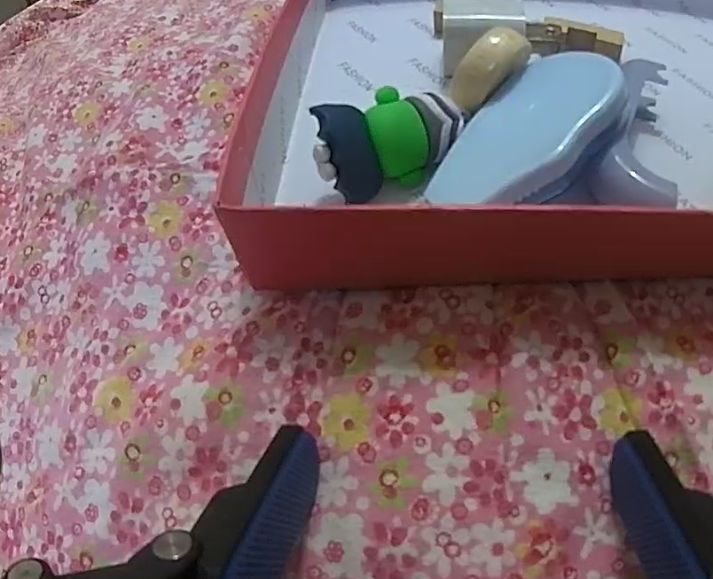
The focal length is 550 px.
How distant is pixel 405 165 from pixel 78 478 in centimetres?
12.5

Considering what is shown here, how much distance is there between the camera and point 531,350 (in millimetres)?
126

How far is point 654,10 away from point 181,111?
218mm

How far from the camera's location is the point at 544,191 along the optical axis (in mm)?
130

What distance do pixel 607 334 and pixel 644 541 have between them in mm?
59

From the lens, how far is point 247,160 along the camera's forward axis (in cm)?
14.0

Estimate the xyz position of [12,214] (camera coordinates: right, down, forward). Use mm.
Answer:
(-140, -29, 185)

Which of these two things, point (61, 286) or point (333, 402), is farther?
point (61, 286)

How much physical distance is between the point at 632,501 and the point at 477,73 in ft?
0.405

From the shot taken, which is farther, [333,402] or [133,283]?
[133,283]

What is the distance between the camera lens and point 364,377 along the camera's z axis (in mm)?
129

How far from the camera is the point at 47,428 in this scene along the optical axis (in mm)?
137

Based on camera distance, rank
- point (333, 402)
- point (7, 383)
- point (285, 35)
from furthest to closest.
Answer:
point (285, 35) → point (7, 383) → point (333, 402)

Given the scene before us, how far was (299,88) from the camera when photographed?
187mm

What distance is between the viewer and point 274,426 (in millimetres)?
126

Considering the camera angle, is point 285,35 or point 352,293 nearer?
point 352,293

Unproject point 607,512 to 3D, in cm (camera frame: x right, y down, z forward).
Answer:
(5.3, 4.9, 10.2)

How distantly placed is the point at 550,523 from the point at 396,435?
1.56 inches

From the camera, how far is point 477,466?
4.45 inches

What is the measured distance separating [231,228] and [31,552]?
0.106m

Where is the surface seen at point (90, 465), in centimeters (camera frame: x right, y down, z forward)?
(-7.4, 4.6, 12.9)

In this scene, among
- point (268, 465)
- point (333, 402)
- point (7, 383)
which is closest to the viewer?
point (268, 465)

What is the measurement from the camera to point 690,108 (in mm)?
163
